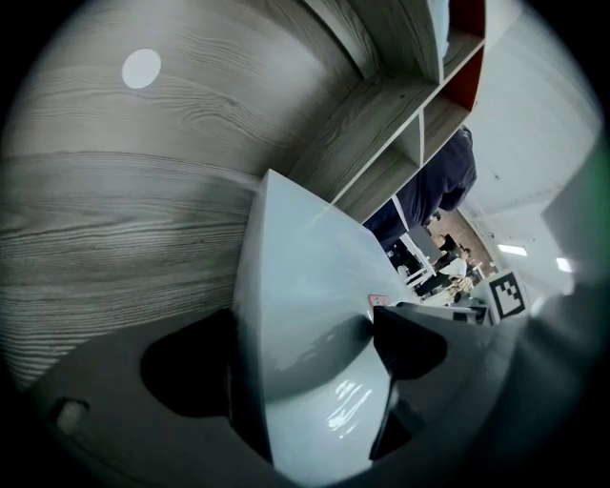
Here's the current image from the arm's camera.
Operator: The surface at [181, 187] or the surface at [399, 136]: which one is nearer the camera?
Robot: the surface at [181, 187]
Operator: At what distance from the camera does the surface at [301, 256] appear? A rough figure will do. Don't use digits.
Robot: ten centimetres
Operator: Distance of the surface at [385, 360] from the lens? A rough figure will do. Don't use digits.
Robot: seven centimetres
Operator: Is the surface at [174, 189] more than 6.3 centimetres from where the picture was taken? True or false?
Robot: true
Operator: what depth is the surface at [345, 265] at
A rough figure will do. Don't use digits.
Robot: thirteen centimetres
